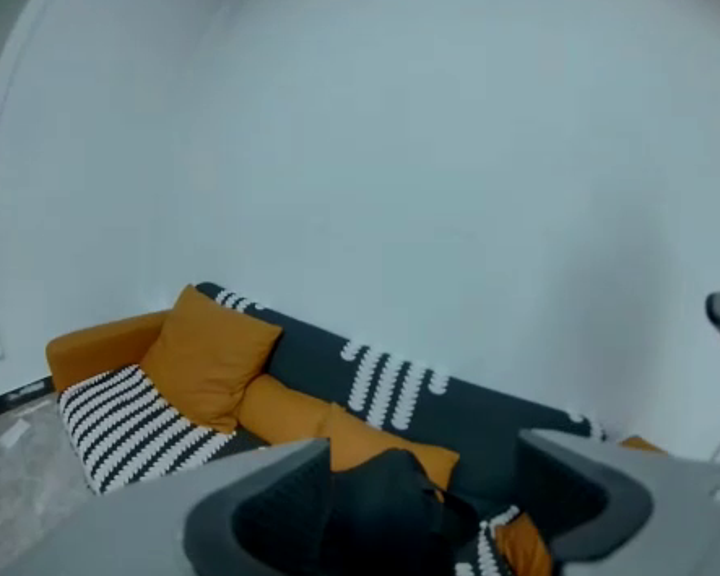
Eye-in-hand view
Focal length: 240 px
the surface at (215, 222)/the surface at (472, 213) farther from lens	the surface at (215, 222)
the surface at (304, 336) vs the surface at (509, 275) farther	the surface at (304, 336)
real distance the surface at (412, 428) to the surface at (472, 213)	559 mm
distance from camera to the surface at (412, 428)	547 mm
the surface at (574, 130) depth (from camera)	413 mm
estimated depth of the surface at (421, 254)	603 mm
